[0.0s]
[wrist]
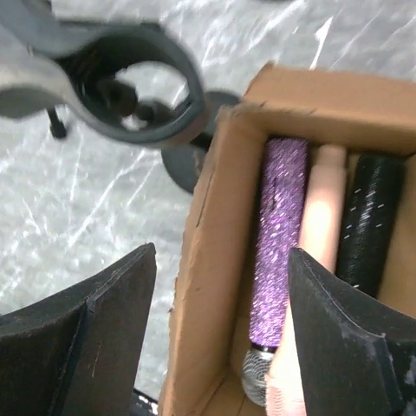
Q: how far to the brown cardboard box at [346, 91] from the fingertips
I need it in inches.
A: ~6.2 inches
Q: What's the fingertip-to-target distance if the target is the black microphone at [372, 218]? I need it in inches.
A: ~8.2 inches
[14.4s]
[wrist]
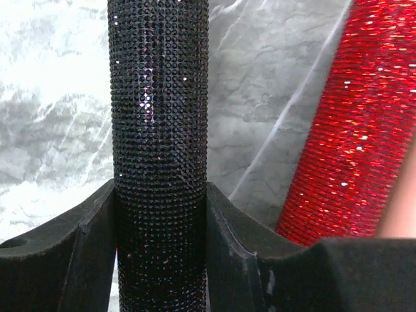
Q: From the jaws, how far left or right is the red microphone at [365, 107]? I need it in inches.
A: 3.2 inches right
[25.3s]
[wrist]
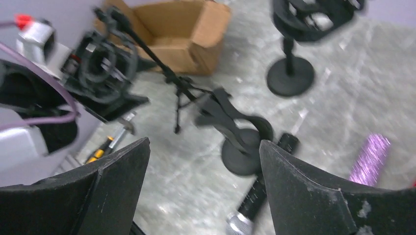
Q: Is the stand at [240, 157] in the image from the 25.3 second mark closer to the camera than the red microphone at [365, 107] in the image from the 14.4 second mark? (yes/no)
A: no
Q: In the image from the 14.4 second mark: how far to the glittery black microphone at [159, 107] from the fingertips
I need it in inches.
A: ~2.0 inches
